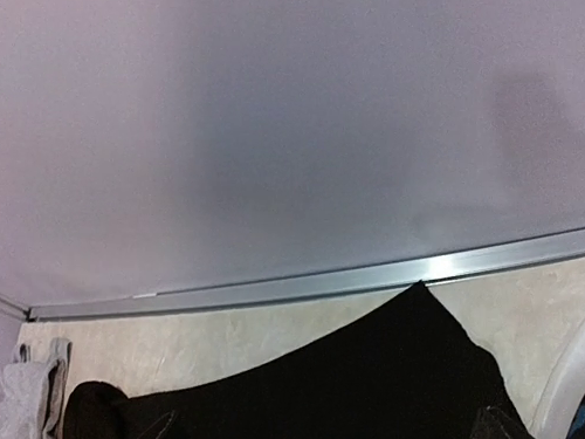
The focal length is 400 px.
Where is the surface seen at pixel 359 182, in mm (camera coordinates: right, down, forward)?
(42, -24, 250)

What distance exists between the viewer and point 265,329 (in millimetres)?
361

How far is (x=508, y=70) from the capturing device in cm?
16.3

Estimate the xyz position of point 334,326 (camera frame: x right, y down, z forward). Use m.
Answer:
(0.035, 0.090, 0.330)

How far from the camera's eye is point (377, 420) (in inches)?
10.58

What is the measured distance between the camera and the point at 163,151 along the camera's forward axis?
0.790 ft

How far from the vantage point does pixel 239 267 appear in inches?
14.83

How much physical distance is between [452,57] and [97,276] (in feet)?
1.45

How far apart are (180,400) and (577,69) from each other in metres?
0.42

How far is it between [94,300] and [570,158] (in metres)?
0.58

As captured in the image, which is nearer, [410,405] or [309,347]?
[410,405]

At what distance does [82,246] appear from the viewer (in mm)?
376

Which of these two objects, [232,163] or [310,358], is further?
[310,358]

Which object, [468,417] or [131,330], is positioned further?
[131,330]

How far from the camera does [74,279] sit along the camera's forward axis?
0.46 m

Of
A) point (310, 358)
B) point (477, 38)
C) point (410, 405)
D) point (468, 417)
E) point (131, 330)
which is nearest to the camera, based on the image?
point (477, 38)

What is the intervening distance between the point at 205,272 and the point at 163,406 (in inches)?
5.95

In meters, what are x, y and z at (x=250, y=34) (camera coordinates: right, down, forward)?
(-0.020, -0.083, 0.166)

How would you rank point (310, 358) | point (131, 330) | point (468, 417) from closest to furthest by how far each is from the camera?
point (468, 417)
point (310, 358)
point (131, 330)

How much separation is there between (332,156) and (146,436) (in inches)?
7.29

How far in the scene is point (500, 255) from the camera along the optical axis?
0.946ft

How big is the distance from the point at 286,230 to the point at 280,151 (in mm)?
91

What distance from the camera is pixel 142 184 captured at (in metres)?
0.27
